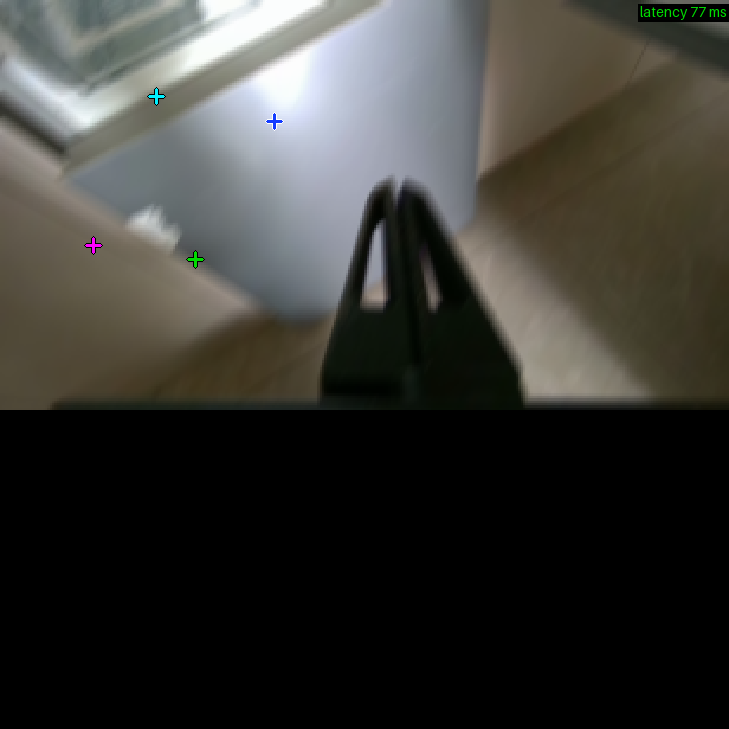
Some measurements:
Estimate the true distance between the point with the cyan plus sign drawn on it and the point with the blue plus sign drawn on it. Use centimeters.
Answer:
14.8 cm
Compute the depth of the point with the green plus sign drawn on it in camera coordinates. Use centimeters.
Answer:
62.8 cm
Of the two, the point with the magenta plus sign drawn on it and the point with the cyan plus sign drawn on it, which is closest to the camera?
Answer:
the point with the cyan plus sign drawn on it
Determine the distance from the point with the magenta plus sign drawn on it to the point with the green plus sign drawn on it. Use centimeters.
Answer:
16.5 cm
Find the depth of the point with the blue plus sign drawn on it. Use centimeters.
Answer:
50.6 cm
